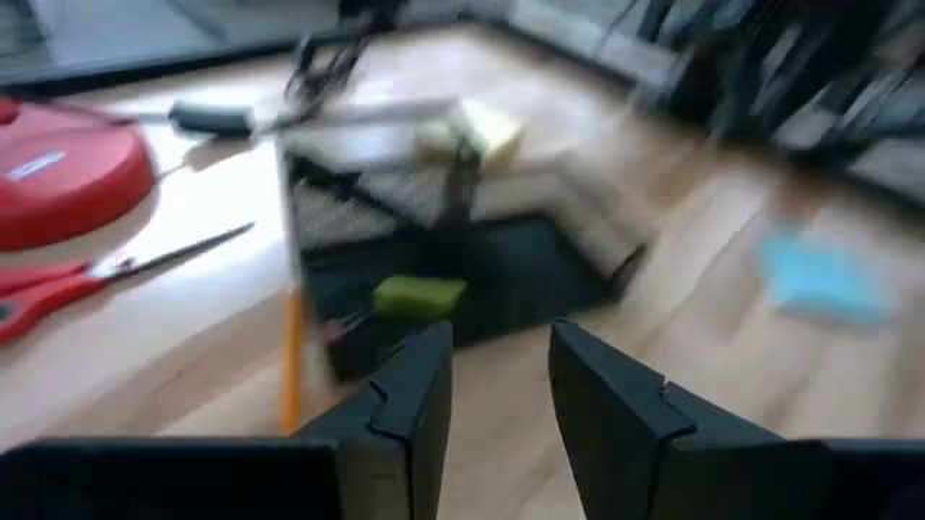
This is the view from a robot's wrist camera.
Input: Were the photo reflected across its horizontal midline, where would the scissors near (x=39, y=289) end up, left or right?
Output: left
Input: To push the scissors near (x=39, y=289) off the farther of the photo's left and right edges, which side of it do I poke, right or left?
Output: left
Input: If you slide a card upward over the picture from the bottom, which of the scissors near (x=39, y=289) or the pencil near (x=291, y=399) disappears later?
Output: the scissors
